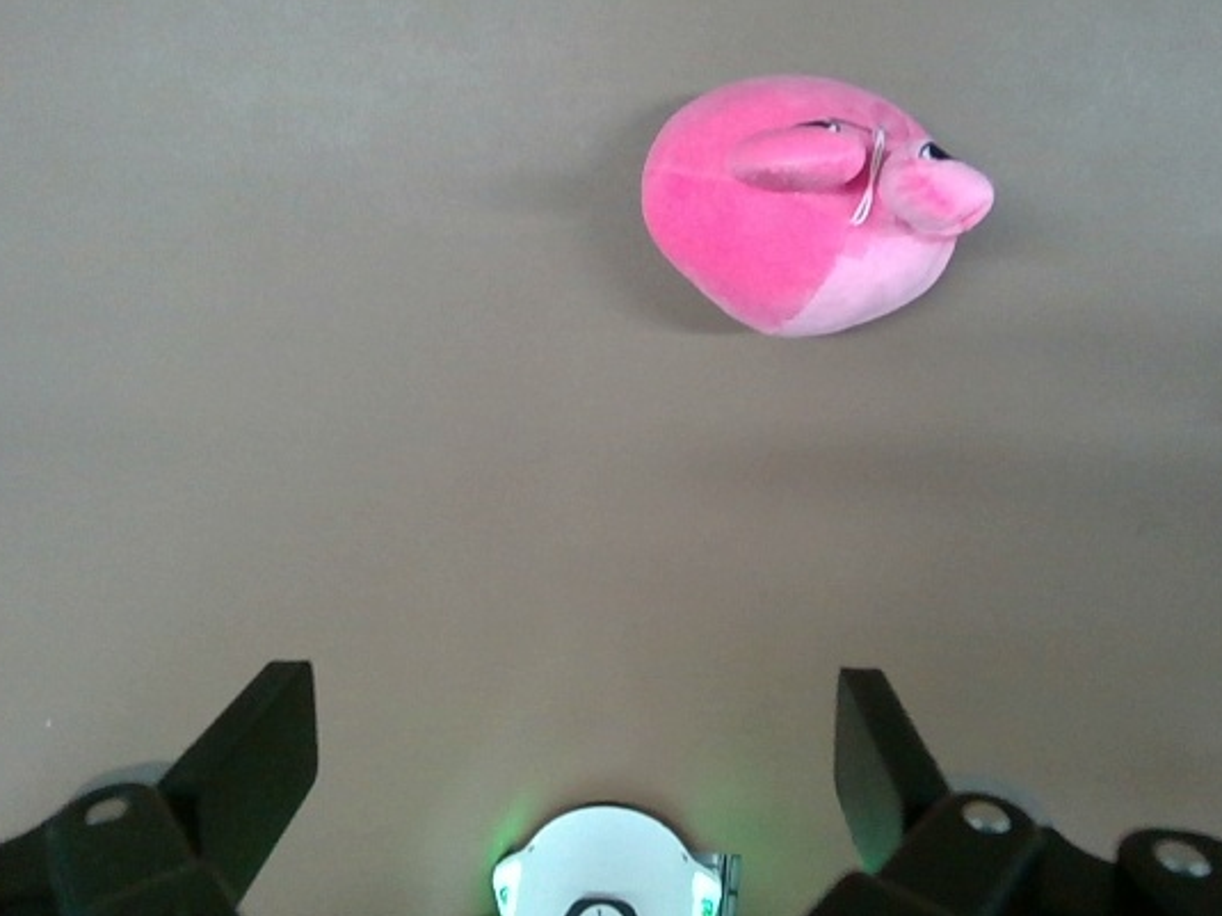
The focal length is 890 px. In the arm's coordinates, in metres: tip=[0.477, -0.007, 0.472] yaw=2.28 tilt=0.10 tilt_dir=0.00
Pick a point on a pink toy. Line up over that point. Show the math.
Pink toy: at (800, 197)
Going straight down, the gripper lands at: (659, 371)
Error right in the picture ≈ 0.078 m
Error up in the picture ≈ 0.110 m
Picture right, in the arm's axes = (cos(yaw), sin(yaw)) = (cos(2.28), sin(2.28)) = (-0.651, 0.759)
Picture up, in the arm's axes = (-sin(yaw), cos(yaw)) = (-0.759, -0.651)
Move = error right × picture right + error up × picture up = 0.078 × (-0.651, 0.759) + 0.110 × (-0.759, -0.651) = (-0.134, -0.012) m
Goal = tip + move = (0.477, -0.007) + (-0.134, -0.012) = (0.343, -0.019) m
Length of the move = √((-0.134)² + (-0.012)²) = 0.135 m
Lined up to begin with (within 0.02 m)? 0.135 ≥ 0.02, so no
